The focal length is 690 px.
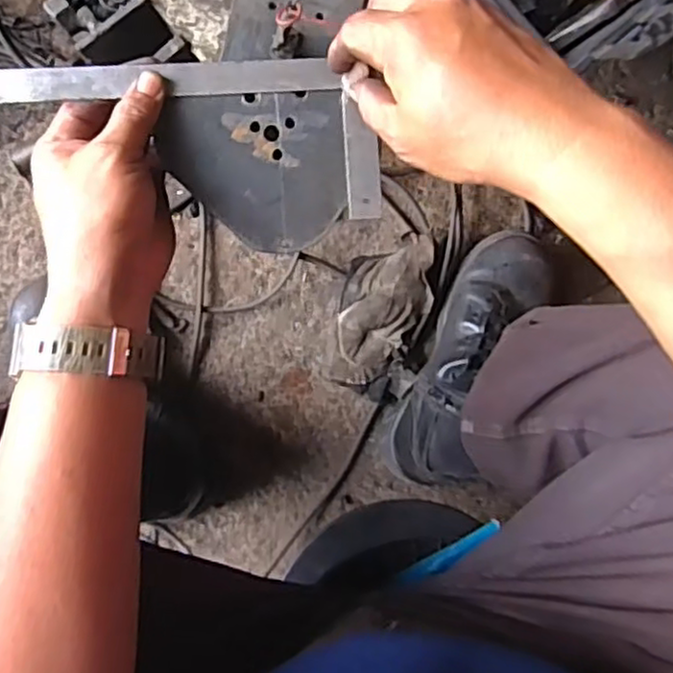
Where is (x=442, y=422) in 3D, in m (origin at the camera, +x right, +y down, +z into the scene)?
(0.096, 0.072, 0.664)

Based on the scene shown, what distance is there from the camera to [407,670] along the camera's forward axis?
1.152ft

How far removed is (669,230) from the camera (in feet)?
0.878

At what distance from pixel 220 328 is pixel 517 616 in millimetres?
428

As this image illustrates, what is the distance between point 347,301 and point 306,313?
0.157 feet

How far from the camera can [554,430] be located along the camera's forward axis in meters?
0.555

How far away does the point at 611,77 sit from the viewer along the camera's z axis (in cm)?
77.7

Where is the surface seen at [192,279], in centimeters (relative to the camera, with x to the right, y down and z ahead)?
(-16.0, -6.8, 75.6)

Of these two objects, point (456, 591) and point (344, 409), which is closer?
point (456, 591)

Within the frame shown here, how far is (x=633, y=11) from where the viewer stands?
0.403 m

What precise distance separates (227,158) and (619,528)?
325mm

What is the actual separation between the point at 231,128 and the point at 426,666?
294mm

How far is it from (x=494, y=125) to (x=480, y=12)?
2.09 inches

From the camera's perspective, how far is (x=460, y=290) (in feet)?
2.410

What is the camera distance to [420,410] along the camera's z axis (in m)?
0.699

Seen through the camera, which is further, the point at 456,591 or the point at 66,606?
the point at 456,591

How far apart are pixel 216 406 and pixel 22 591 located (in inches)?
18.35

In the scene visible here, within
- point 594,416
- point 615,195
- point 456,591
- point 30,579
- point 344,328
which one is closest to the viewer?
point 615,195

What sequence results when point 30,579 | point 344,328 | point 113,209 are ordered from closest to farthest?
point 30,579 → point 113,209 → point 344,328

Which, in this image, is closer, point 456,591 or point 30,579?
point 30,579

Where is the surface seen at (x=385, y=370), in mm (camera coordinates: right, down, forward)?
(52, 29, 764)

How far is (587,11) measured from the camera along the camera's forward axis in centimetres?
40.6

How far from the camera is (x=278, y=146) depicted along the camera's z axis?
396 mm
